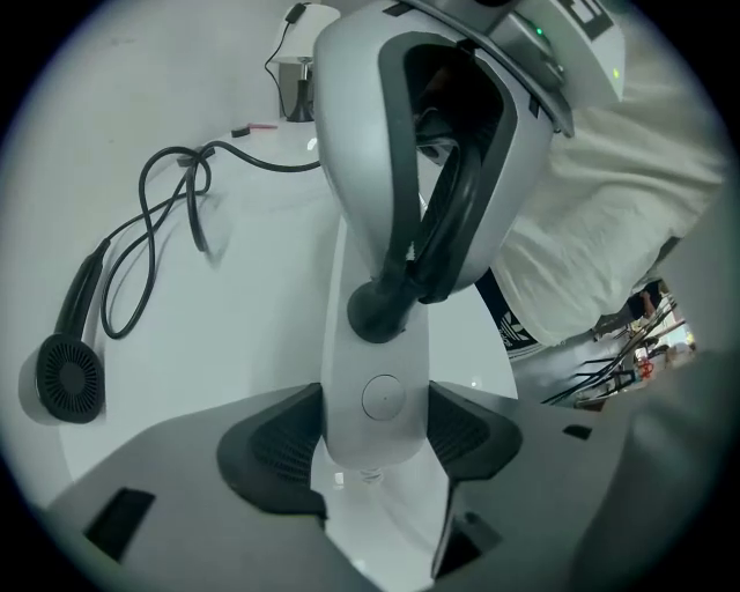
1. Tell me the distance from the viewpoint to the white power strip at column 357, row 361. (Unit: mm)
84
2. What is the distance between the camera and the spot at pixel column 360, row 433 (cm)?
7.1
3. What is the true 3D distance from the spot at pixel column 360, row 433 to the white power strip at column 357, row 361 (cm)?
3.6
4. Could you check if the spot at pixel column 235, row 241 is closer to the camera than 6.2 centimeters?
No.
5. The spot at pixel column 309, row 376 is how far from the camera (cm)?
10.5
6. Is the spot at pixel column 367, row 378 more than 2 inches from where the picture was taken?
Yes.
